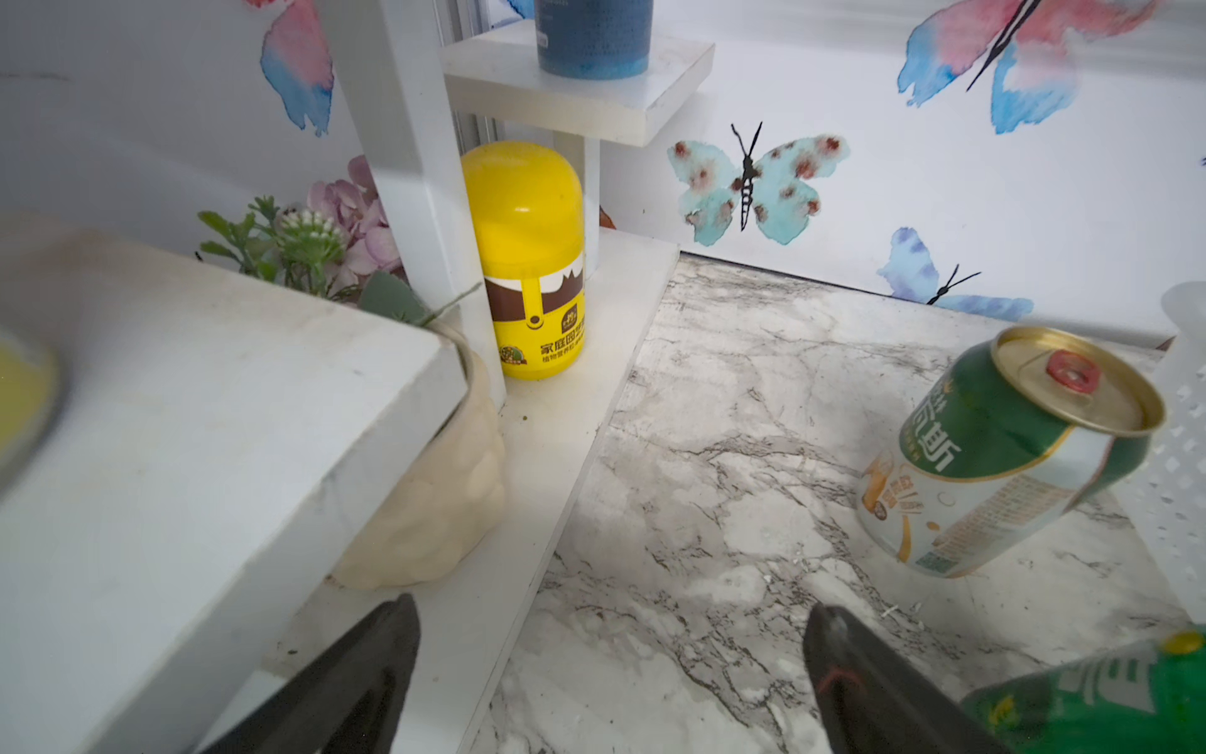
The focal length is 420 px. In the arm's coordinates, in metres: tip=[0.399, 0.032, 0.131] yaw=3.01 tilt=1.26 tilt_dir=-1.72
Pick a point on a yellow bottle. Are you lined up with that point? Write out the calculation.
Yellow bottle: at (521, 181)
Going straight down, the gripper lands at: (597, 724)
Offset right in the picture ≈ -0.044 m
Offset up in the picture ≈ 0.184 m
Picture right, in the arm's axes = (cos(yaw), sin(yaw)) = (cos(3.01), sin(3.01)) = (-0.991, 0.131)
Picture up, in the arm's axes = (-sin(yaw), cos(yaw)) = (-0.131, -0.991)
Move = offset right * picture right + offset up * picture up = -0.044 * (-0.991, 0.131) + 0.184 * (-0.131, -0.991) = (0.019, -0.188) m
New position = tip + move = (0.399, 0.032) + (0.019, -0.188) = (0.418, -0.156) m
Length of the move = sqrt(0.019^2 + (-0.188)^2) = 0.189 m
Lined up (within 0.02 m)? 0.189 >= 0.02, so no
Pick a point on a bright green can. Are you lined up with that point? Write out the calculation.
Bright green can: at (1036, 718)
Going straight down, the gripper lands at: (597, 724)
Offset right in the picture ≈ 0.147 m
Offset up in the picture ≈ -0.006 m
Picture right, in the arm's axes = (cos(yaw), sin(yaw)) = (cos(3.01), sin(3.01)) = (-0.991, 0.131)
Picture up, in the arm's axes = (-sin(yaw), cos(yaw)) = (-0.131, -0.991)
Move = offset right * picture right + offset up * picture up = 0.147 * (-0.991, 0.131) + (-0.006) * (-0.131, -0.991) = (-0.145, 0.025) m
New position = tip + move = (0.399, 0.032) + (-0.145, 0.025) = (0.254, 0.057) m
Length of the move = sqrt((-0.145)^2 + 0.025^2) = 0.147 m
Lined up (within 0.02 m)? 0.147 >= 0.02, so no
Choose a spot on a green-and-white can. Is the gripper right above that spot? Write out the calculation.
Green-and-white can: at (1036, 422)
Going straight down, the gripper lands at: (597, 724)
Offset right in the picture ≈ 0.155 m
Offset up in the picture ≈ 0.066 m
Picture right, in the arm's axes = (cos(yaw), sin(yaw)) = (cos(3.01), sin(3.01)) = (-0.991, 0.131)
Picture up, in the arm's axes = (-sin(yaw), cos(yaw)) = (-0.131, -0.991)
Move = offset right * picture right + offset up * picture up = 0.155 * (-0.991, 0.131) + 0.066 * (-0.131, -0.991) = (-0.162, -0.045) m
New position = tip + move = (0.399, 0.032) + (-0.162, -0.045) = (0.237, -0.013) m
Length of the move = sqrt((-0.162)^2 + (-0.045)^2) = 0.168 m
Lined up (within 0.02 m)? 0.168 >= 0.02, so no
